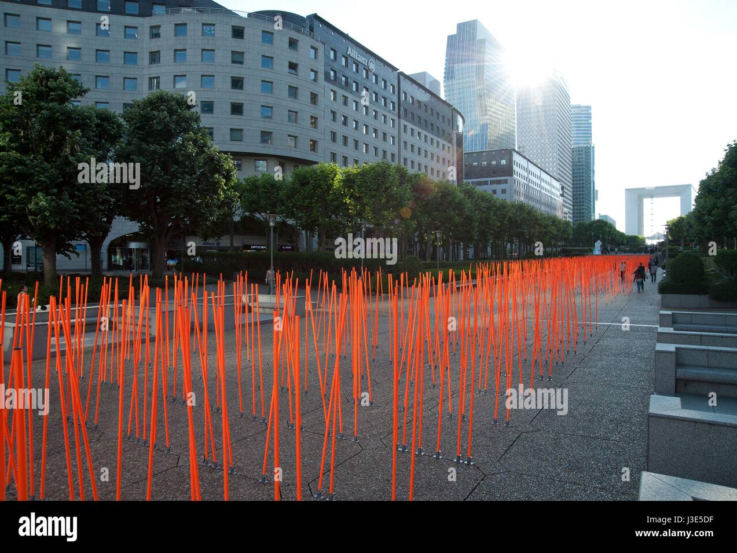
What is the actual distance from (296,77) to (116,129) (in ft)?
116

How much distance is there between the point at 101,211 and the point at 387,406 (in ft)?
71.2

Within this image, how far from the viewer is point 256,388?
24.9 feet

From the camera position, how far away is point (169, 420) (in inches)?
238

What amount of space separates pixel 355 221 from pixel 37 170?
74.4ft

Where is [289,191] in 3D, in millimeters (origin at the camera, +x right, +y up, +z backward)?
(-6868, 7370, -40680)

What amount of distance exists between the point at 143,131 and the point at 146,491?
26396 mm

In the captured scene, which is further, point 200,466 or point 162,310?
point 162,310

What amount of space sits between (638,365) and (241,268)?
1255 inches

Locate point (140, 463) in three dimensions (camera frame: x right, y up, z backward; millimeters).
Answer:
(-2324, -1909, -4756)

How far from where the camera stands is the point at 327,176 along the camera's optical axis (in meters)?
38.7

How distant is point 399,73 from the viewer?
261 feet

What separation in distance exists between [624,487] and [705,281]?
19.8 m

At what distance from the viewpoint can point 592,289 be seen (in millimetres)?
27575

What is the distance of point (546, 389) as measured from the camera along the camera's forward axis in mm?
7242

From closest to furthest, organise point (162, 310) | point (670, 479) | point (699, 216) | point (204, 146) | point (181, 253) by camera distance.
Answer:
1. point (670, 479)
2. point (162, 310)
3. point (204, 146)
4. point (699, 216)
5. point (181, 253)

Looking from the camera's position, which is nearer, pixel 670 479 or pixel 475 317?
pixel 670 479

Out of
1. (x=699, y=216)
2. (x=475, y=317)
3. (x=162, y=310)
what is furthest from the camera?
(x=699, y=216)

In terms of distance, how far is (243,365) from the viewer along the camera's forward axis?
9275 mm

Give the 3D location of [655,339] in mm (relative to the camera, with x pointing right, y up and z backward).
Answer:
(7289, -1590, -11924)

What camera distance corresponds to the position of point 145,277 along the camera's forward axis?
8.87 meters

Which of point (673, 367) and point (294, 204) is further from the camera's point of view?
point (294, 204)
